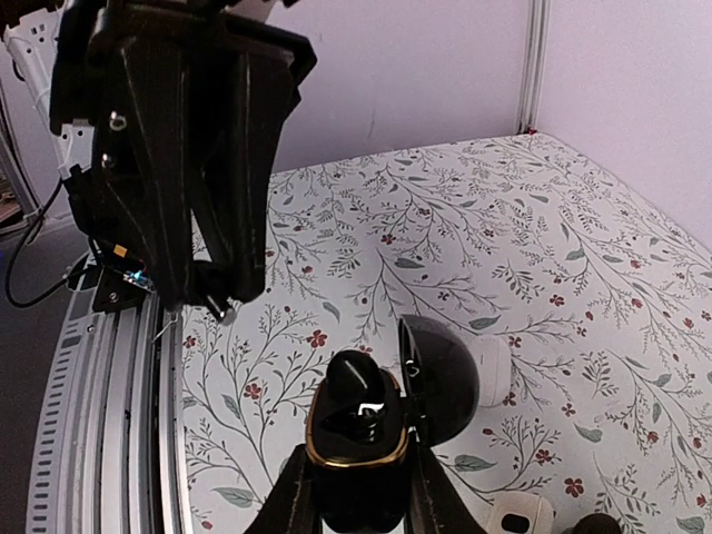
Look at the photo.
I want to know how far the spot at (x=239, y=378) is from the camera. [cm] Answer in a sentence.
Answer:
The distance between the lens and the spot at (x=239, y=378) is 31.3 cm.
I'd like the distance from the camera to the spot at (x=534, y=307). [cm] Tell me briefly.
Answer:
The depth of the spot at (x=534, y=307) is 35.6 cm.
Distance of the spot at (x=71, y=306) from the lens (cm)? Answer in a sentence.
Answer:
The distance between the lens and the spot at (x=71, y=306) is 38.4 cm.
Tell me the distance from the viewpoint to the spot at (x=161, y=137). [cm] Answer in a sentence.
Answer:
From the lens, the spot at (x=161, y=137) is about 9.0 cm away.
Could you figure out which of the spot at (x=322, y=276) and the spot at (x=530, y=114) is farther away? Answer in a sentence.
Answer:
Checking the spot at (x=322, y=276) against the spot at (x=530, y=114), the farther from the camera turns out to be the spot at (x=530, y=114).
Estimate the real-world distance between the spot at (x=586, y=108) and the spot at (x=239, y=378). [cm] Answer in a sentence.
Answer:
The straight-line distance between the spot at (x=586, y=108) and the spot at (x=239, y=378) is 71.6 cm.
